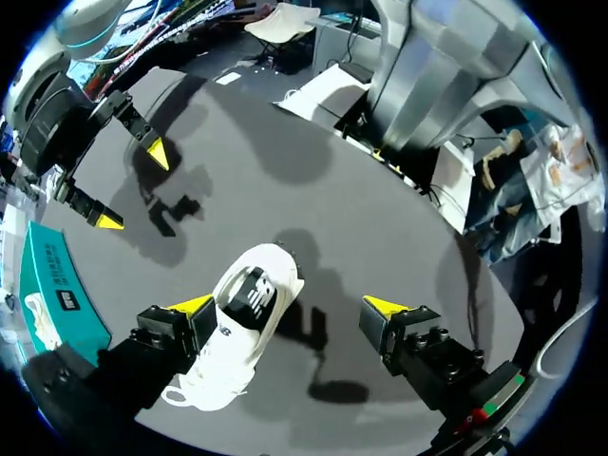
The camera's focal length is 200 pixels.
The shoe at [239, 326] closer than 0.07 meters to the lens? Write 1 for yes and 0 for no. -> 0
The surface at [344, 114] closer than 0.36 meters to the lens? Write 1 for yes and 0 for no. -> 0
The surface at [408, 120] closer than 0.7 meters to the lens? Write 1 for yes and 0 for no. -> 1
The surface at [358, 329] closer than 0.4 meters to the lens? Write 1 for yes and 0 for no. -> 1
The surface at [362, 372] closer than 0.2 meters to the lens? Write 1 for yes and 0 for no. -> 0
